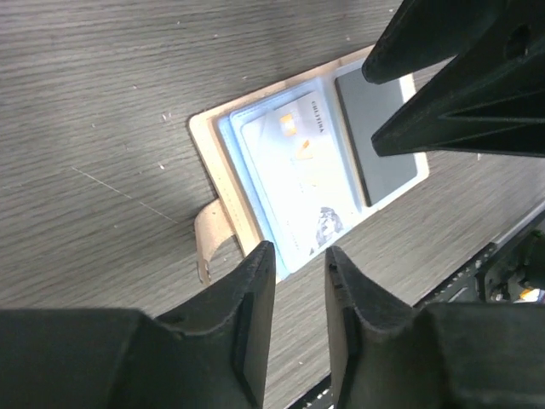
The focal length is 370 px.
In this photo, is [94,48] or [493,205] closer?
[94,48]

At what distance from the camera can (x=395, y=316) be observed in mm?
72

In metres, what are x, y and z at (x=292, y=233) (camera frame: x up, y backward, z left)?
(-0.016, -0.207, -0.012)

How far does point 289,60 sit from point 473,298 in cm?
30.4

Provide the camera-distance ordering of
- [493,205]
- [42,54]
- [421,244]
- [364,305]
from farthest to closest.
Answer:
[493,205] > [421,244] > [42,54] > [364,305]

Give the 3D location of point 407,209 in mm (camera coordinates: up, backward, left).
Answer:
(-4, -277, -105)

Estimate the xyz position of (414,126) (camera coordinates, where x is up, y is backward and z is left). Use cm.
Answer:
(3.1, -14.3, -5.7)

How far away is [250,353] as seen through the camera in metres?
0.088

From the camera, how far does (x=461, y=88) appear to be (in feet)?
0.388

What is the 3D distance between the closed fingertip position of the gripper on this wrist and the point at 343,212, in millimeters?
87

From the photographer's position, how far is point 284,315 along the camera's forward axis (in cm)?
22.7

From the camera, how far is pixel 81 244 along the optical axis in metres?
0.161

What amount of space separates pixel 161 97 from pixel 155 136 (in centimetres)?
1.8

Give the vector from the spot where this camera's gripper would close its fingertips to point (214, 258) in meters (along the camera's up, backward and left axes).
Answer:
(-0.009, -0.046, 0.040)

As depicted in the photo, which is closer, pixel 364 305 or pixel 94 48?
pixel 364 305

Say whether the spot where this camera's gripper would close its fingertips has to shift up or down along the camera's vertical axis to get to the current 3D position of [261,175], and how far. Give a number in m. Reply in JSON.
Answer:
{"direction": "up", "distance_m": 0.034}

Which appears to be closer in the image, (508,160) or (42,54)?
(42,54)

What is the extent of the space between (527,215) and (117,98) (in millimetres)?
438

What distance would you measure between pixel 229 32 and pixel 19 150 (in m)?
0.103

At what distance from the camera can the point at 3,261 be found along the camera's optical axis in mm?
148

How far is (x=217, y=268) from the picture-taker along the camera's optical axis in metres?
0.197

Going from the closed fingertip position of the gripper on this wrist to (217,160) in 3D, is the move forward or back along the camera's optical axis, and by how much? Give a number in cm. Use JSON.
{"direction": "forward", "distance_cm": 3.6}

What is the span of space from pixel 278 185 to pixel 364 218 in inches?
2.97

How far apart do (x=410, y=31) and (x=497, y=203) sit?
0.890ft

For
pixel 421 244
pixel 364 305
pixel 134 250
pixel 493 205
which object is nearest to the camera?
pixel 364 305

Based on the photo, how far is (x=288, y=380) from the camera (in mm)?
237

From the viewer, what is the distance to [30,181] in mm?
148
